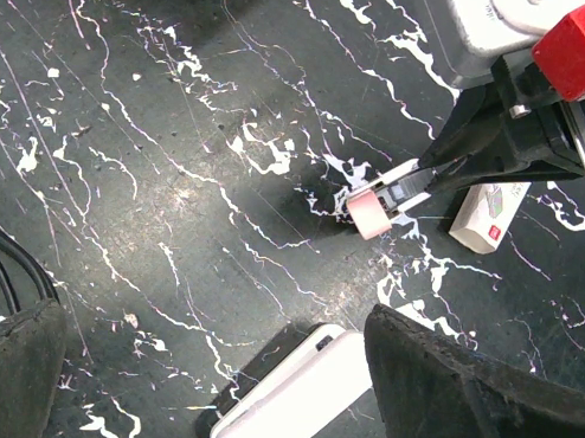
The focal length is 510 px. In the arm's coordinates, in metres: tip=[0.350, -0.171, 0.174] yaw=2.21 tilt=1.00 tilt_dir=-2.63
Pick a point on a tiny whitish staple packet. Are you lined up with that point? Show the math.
Tiny whitish staple packet: pixel (494, 200)
Where the gripper would land, going straight down: (165, 307)
Error right in the image ≈ 0.206 m
Error up in the image ≈ 0.067 m
Image right, in the arm's axes = (cos(yaw), sin(yaw)) = (cos(2.21), sin(2.21)) = (-0.597, 0.803)
Image up, in the arm's axes = (-sin(yaw), cos(yaw)) = (-0.803, -0.597)
Move = error right * image right + error up * image up = 0.206 * (-0.597, 0.803) + 0.067 * (-0.803, -0.597) = (-0.177, 0.125) m
Target = tip + move = (0.350, -0.171) + (-0.177, 0.125) = (0.173, -0.046) m
Length of the move = sqrt((-0.177)^2 + 0.125^2) = 0.217 m
Lined up (within 0.02 m)? 0.217 >= 0.02, so no
